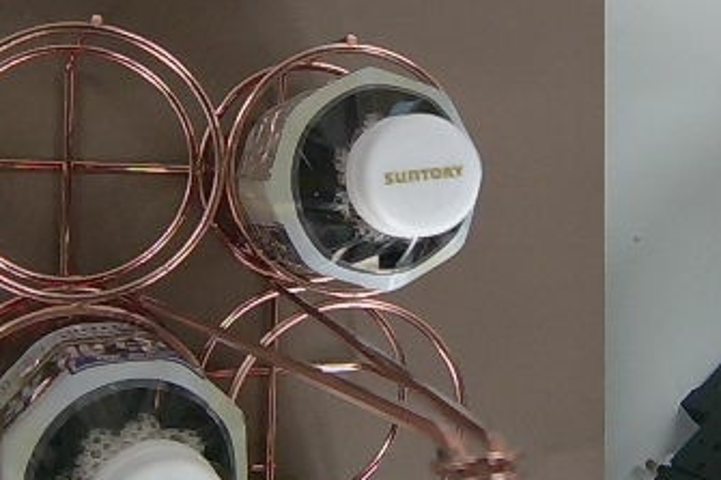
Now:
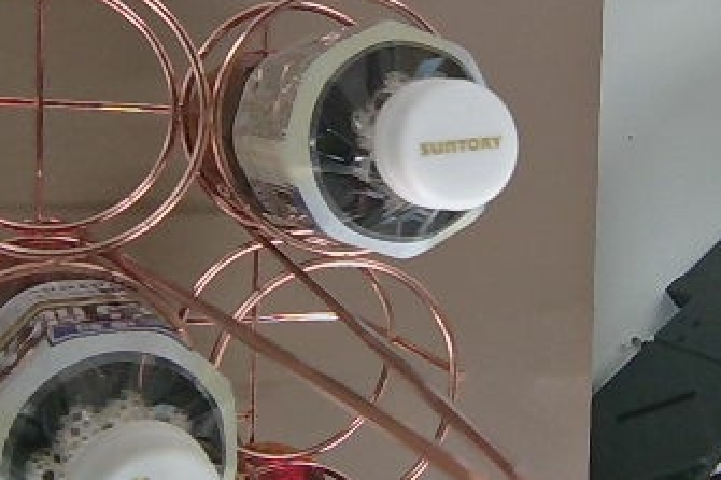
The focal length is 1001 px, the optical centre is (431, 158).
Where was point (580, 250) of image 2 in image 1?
[587, 381]
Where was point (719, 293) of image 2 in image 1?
out of view
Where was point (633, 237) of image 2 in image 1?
[644, 347]
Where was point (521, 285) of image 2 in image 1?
[524, 424]
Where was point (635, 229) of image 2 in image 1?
[646, 338]
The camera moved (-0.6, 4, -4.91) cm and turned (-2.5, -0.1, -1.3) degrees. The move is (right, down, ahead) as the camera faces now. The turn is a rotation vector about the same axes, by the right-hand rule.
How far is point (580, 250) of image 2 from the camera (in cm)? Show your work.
In image 1: (587, 381)
Lens distortion: small
Without the rotation = (587, 381) rotated by (2.5, 0.1, 1.3) degrees = (583, 339)
Parallax in y = 339 - 250 = 89 px
Pixels from centre = 339 - 158 = 181 px
Depth = (focal length * move down - pixels from centre * move ahead) / parallax = (1001 * 4 - 181 * (-4.91)) / 89 = (4004 - (-888.71)) / 89 = 4892.71 / 89 = 55.0 cm
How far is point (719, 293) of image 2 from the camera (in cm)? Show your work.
In image 1: out of view, so can't triangulate
Estimated depth: about 64.3 cm
